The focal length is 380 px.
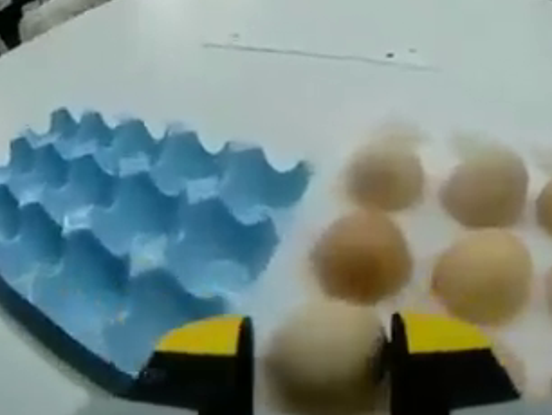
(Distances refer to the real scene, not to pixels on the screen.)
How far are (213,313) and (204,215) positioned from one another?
5.7cm

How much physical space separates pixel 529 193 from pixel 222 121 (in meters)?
0.233

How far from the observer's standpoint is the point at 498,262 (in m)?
0.130

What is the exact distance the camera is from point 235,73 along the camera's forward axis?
0.371 m

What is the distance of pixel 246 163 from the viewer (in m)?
0.220

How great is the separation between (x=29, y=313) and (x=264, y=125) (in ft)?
0.719

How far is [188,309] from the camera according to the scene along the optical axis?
0.510 ft

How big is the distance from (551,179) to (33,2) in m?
2.689

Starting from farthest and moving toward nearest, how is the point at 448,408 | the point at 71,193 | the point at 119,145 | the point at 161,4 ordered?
1. the point at 161,4
2. the point at 119,145
3. the point at 71,193
4. the point at 448,408

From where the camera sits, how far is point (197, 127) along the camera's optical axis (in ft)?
0.988

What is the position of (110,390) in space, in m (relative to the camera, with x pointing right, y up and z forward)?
(-0.077, -0.087, 0.149)

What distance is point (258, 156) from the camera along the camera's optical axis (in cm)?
22.1

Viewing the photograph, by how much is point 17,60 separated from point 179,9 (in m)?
0.313

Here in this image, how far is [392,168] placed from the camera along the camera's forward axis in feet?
0.572

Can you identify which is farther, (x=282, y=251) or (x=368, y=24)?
(x=368, y=24)

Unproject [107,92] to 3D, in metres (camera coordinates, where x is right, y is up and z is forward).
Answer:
(-0.185, 0.115, 0.367)

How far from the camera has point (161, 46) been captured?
0.457m

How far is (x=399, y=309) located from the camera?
0.138m

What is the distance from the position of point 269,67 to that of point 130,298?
292mm

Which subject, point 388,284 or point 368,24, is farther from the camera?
point 368,24

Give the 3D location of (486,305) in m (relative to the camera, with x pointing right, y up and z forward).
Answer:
(0.079, -0.042, 0.128)

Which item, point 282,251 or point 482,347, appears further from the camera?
point 282,251

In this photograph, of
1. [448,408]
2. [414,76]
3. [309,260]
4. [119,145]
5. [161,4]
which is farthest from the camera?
[161,4]
